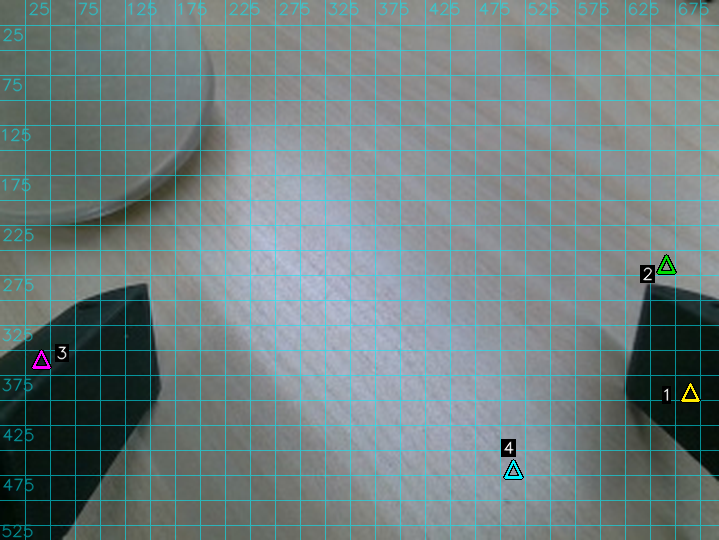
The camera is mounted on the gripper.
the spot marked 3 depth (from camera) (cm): 6.5
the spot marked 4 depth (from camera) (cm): 11.6
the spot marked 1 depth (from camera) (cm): 8.2
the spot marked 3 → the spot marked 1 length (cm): 10.0
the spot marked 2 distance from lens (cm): 14.5
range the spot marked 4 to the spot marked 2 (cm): 7.8
